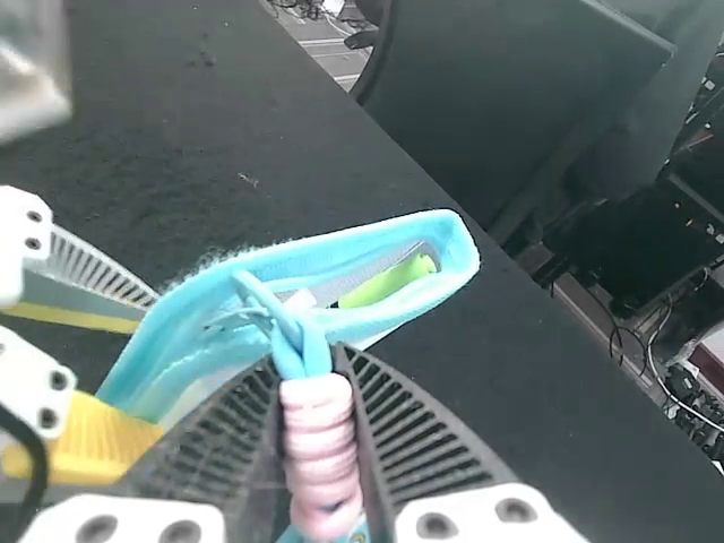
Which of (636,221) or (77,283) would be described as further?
(636,221)

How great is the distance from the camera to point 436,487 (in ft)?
0.270

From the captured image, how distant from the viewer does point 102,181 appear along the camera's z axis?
1.277 ft

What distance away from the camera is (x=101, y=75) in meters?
0.450

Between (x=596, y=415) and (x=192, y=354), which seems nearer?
(x=192, y=354)

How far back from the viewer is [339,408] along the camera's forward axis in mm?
107

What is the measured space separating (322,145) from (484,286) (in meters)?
0.203

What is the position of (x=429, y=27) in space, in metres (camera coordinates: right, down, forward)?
(0.072, -0.303, 0.636)

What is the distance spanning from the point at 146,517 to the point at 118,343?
11.18 inches

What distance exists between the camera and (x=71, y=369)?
0.308 metres

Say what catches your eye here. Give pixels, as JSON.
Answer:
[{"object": "green pen", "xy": [385, 283]}, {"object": "pouch", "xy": [339, 243]}]

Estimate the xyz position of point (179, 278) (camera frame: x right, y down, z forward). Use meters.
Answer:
(-0.136, 0.005, 0.362)

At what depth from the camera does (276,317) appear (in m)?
0.121

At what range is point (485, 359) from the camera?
410 mm

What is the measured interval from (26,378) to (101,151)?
12.76 inches

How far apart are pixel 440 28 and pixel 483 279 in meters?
0.351

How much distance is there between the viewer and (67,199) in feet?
1.217

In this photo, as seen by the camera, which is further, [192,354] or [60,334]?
[60,334]
